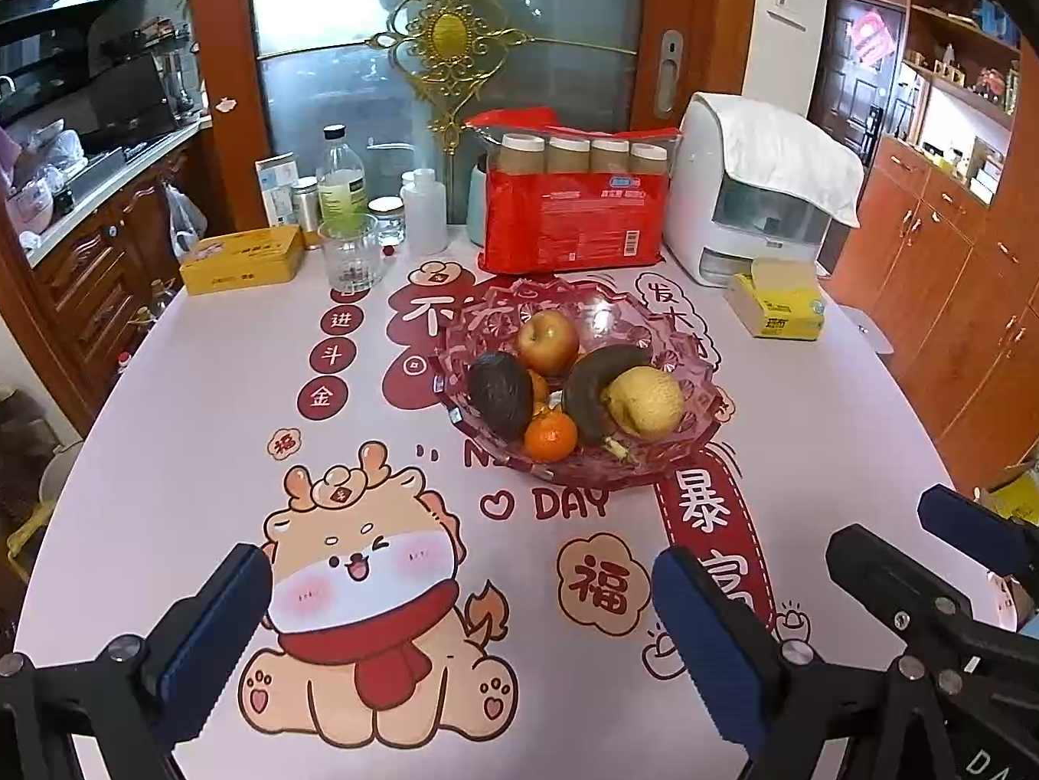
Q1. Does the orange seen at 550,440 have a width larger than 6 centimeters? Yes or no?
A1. No

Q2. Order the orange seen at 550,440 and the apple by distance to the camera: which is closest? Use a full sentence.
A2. Weighing the orange seen at 550,440 against the apple for camera distance, the nearer is the orange.

